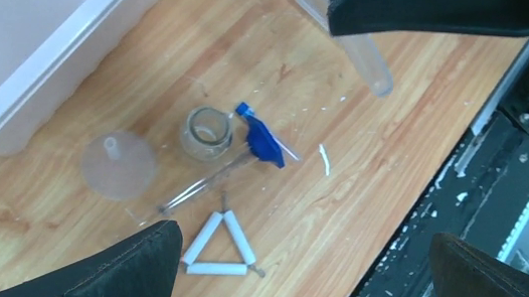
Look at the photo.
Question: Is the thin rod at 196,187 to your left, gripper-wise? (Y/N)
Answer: Y

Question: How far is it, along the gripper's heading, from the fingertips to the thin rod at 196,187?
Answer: 17.5 centimetres

